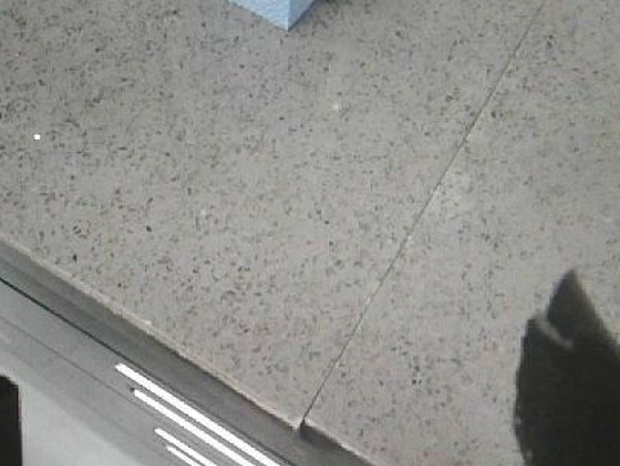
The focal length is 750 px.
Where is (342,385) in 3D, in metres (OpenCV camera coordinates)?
(0.013, 0.062, 0.315)

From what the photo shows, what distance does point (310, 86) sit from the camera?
0.38 meters

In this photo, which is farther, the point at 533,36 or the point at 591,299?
the point at 533,36

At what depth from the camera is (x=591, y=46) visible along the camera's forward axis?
0.40 meters

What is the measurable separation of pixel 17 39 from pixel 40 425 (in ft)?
3.04

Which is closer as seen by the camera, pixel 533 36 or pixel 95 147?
pixel 95 147

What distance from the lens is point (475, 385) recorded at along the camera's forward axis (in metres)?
0.32

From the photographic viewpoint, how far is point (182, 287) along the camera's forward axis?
12.94 inches

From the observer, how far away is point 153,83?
1.225 ft

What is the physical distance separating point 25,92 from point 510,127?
0.790ft

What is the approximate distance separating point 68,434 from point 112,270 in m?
0.94

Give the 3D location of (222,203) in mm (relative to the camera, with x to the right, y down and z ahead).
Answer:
(-40, -14, 347)

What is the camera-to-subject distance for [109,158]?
1.160 ft

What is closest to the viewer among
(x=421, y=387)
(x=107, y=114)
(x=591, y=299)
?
(x=421, y=387)

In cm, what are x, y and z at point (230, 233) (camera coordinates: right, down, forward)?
(-3.6, 0.0, 34.1)

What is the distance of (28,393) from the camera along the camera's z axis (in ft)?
3.92

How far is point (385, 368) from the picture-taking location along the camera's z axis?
0.32m

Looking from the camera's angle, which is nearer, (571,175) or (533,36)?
(571,175)

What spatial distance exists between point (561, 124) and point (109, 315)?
232mm

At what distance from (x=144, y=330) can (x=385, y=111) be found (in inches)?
6.20

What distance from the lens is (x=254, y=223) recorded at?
0.34 metres

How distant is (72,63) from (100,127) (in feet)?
0.14

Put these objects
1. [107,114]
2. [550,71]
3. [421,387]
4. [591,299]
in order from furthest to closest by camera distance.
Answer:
[550,71]
[107,114]
[591,299]
[421,387]
